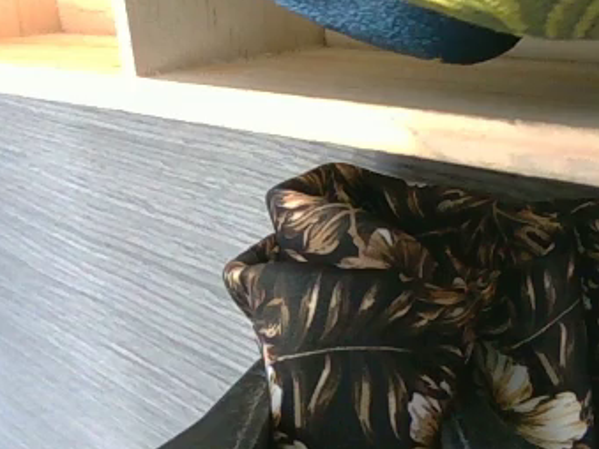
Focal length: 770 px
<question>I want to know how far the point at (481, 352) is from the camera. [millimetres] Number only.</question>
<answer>121</answer>
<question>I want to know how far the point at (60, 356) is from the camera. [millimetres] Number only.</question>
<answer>321</answer>
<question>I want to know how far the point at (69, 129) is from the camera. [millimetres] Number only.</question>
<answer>259</answer>
